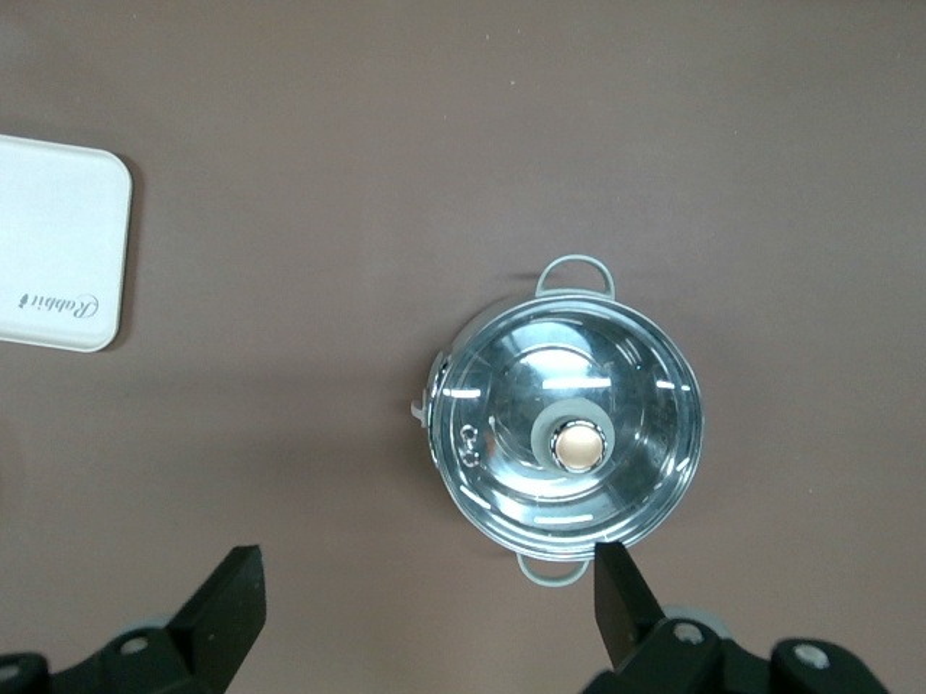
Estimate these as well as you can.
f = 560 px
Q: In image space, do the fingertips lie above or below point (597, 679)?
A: above
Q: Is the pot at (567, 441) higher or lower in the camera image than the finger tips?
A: higher
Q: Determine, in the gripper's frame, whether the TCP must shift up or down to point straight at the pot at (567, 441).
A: down
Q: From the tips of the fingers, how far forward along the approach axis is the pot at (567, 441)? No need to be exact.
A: 28 cm
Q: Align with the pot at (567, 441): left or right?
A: right
